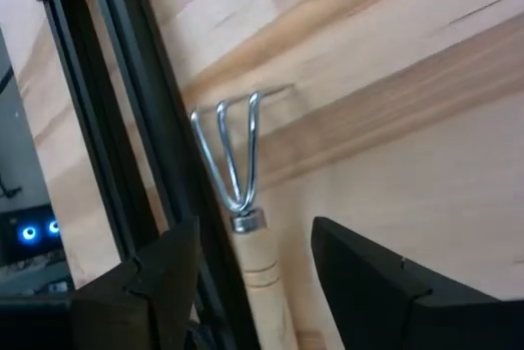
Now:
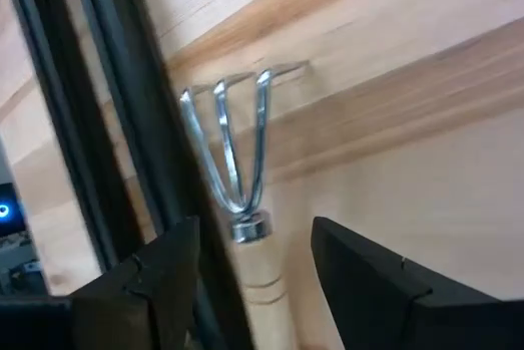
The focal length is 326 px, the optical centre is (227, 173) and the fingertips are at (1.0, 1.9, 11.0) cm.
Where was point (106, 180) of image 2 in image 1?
[130, 189]
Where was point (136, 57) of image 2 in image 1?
[156, 86]
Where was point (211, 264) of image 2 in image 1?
[218, 251]
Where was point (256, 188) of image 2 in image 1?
[251, 188]
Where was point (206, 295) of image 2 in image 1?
[212, 280]
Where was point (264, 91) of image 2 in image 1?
[256, 110]
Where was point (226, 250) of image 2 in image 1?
[230, 240]
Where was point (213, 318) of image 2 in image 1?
[219, 301]
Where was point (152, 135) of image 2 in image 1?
[168, 149]
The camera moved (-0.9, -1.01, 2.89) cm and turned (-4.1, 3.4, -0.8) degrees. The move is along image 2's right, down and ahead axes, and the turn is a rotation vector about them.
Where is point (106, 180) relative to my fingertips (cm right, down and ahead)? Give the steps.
Match in image 1: (130, 189)
Lens distortion: small
Corrected for the turn = (130, 189) rotated by (4.1, -3.4, 0.8) degrees = (109, 164)
Disparity in y = 164 - 180 = -16 px
Pixels from centre = 164 - 173 = -9 px
Depth = (focal length * move down - pixels from centre * move ahead) / disparity = (326 * (-1.01) - (-9) * 2.89) / (-16) = (-329.26 - (-26.01)) / (-16) = -303.25 / (-16) = 19.0 cm
Right of the camera = (x - centre x) * depth / focal length = (106 - 227) * 19.0 / 326 = -7.1 cm
Down from the camera = (y - centre y) * depth / focal length = (180 - 173) * 19.0 / 326 = 0.4 cm
Offset = (right, down, depth) - fingertips = (-7.1, 0.4, 19.0) - (1.0, 1.9, 11.0) = (-8.1, -1.5, 8.0) cm
Between the fingers? no
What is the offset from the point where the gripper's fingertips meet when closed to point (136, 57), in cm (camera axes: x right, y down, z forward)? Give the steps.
Match in image 1: (156, 86)
Lens distortion: small
Corrected for the turn = (156, 86) rotated by (4.1, -3.4, 0.8) degrees = (135, 58)
Disparity in x = 135 - 136 = -1 px, too small to triangulate
Estimated depth ≈ 16.3 cm
Right of the camera = (x - centre x) * depth / focal length = (136 - 227) * 16.3 / 326 = -4.5 cm
Down from the camera = (y - centre y) * depth / focal length = (57 - 173) * 16.3 / 326 = -5.8 cm
Offset = (right, down, depth) - fingertips = (-4.5, -5.8, 16.3) - (1.0, 1.9, 11.0) = (-5.5, -7.7, 5.3) cm
Between the fingers? no
